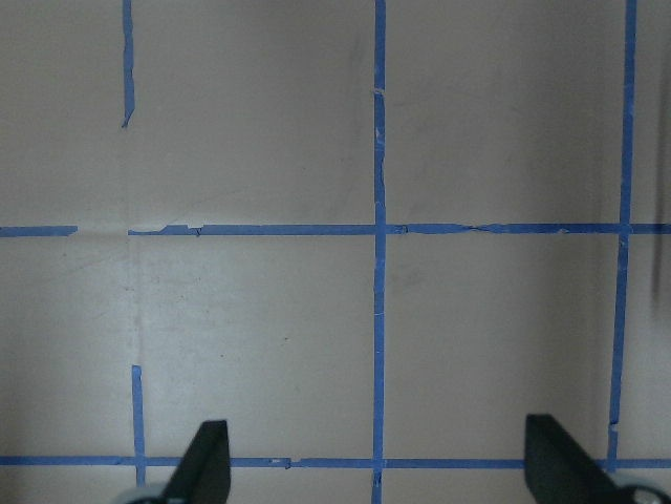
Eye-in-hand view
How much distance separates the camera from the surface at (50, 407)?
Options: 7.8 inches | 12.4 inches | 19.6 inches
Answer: 19.6 inches
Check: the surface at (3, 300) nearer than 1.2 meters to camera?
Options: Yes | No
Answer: Yes
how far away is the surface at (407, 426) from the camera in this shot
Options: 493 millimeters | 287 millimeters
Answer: 493 millimeters
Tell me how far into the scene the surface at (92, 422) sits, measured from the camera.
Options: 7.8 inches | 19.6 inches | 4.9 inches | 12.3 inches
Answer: 19.6 inches
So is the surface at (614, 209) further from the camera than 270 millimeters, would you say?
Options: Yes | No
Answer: Yes
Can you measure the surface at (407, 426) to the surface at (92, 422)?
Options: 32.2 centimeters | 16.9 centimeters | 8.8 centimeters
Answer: 32.2 centimeters
